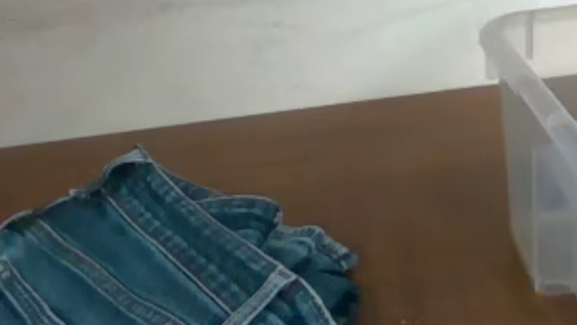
Could you work out the distance between the spot at pixel column 241, row 132 and the spot at pixel column 234, row 102?
[1] 0.046 m [2] 0.065 m [3] 0.033 m [4] 0.023 m
Answer:
1
Could you tell me how far apart the spot at pixel column 56, row 14 and the spot at pixel column 572, row 48 really are?
[1] 0.961 m [2] 0.473 m [3] 0.233 m
Answer:
2
Which sits in front relative to the camera, the spot at pixel column 413, row 203 or the spot at pixel column 234, row 102?
[1] the spot at pixel column 234, row 102 [2] the spot at pixel column 413, row 203
Answer:
2
